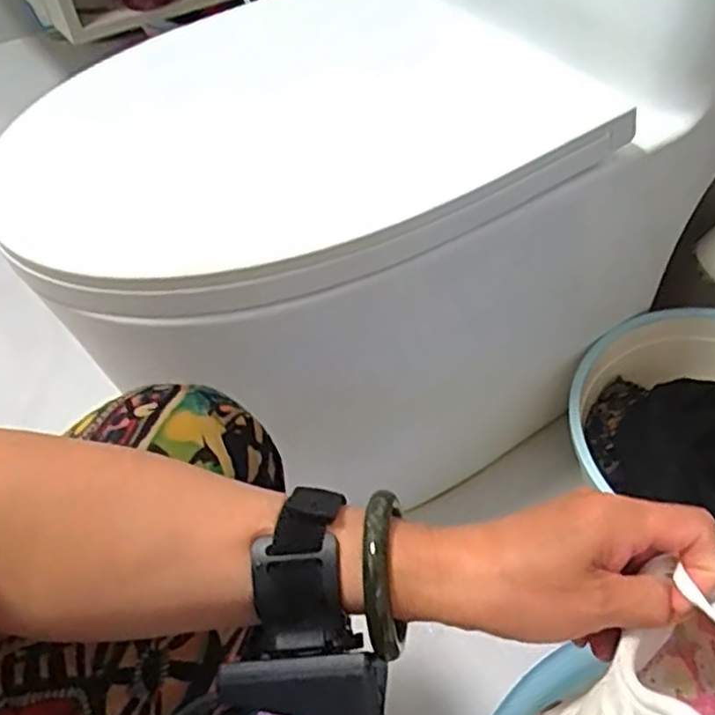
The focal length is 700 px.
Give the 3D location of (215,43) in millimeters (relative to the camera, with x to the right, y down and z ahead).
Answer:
(-145, -325, 747)

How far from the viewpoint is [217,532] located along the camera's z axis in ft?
0.977

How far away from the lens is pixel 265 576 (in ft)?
0.953

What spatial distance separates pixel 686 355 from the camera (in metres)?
0.825

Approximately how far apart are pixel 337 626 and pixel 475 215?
33.1 cm

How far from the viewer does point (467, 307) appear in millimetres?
625

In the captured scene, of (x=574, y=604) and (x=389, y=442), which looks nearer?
(x=574, y=604)

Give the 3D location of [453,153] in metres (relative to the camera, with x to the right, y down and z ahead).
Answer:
(0.145, -0.305, 1.041)

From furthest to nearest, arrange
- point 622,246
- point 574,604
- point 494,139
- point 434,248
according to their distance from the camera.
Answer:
point 494,139
point 622,246
point 434,248
point 574,604

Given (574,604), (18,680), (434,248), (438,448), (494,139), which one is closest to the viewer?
(574,604)

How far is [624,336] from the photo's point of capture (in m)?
0.822

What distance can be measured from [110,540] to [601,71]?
0.933 metres

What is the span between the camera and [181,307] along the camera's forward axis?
49.2 centimetres

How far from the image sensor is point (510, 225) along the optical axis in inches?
22.45

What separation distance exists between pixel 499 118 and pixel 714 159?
0.378 metres

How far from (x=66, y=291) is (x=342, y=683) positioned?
336 mm

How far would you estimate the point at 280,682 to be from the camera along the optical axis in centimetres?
30.1

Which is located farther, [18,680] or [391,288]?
[391,288]

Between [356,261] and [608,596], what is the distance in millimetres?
296

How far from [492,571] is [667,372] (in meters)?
0.645

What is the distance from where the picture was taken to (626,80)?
3.187 feet

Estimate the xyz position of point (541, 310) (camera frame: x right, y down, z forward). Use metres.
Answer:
(0.198, -0.051, 0.734)

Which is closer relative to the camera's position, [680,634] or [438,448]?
[680,634]
